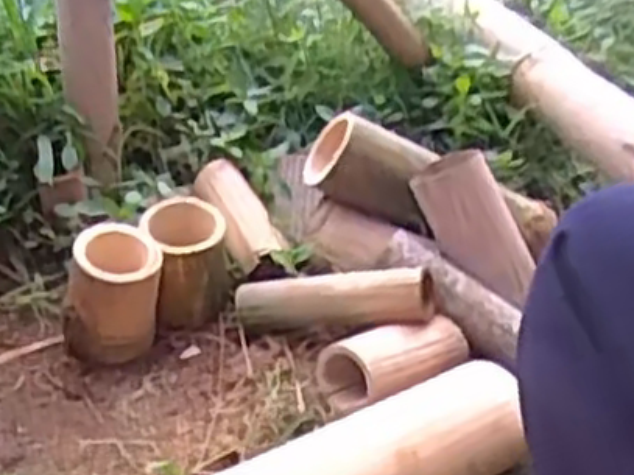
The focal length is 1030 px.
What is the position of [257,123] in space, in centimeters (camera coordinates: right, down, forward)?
(-6.4, -12.1, 110.5)

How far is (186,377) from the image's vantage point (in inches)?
35.53

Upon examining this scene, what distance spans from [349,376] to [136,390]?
0.184m

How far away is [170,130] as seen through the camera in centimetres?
105.4

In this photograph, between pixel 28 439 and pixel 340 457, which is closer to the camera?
pixel 340 457

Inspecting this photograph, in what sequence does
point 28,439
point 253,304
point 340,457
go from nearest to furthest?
1. point 340,457
2. point 28,439
3. point 253,304

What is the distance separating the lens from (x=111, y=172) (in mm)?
1025

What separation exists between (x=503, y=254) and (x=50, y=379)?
413 mm

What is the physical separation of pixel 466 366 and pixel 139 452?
27.2 cm

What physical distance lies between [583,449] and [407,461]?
0.879ft

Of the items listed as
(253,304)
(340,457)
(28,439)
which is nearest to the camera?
(340,457)

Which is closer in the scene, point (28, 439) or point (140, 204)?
point (28, 439)

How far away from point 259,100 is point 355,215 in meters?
0.203

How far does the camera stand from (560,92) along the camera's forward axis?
3.617 feet

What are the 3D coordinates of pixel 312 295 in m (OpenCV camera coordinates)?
(-0.006, 0.050, 0.915)

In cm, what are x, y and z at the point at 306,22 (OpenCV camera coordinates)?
(-1.5, -24.6, 119.6)

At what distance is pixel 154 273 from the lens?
872mm

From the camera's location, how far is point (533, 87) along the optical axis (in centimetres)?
112.4

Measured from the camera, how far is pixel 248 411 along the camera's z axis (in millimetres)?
864

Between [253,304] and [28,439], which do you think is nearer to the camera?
[28,439]

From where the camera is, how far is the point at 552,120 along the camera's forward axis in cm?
109.5

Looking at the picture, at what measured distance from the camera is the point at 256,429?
0.838 metres

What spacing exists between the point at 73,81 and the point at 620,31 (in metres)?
0.688
